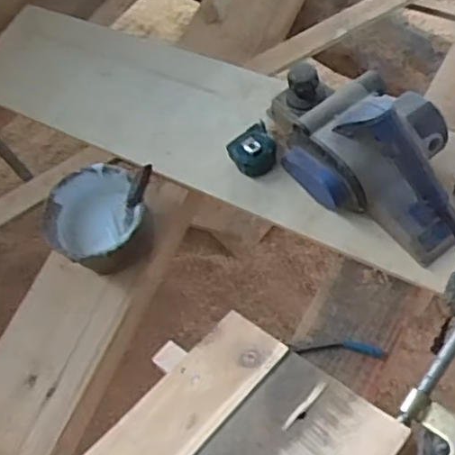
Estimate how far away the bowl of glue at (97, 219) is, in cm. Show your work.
Edges: (99, 163), (100, 275)
Real size ~ 15.2 cm
Size in the image = sqrt((100 - 99)**2 + (275 - 163)**2) = 112 px
Focal length ~ 640 px
Distance from the camera = focal length * real size / size in the image = 640 * 15.2 / 112 = 86.9 cm
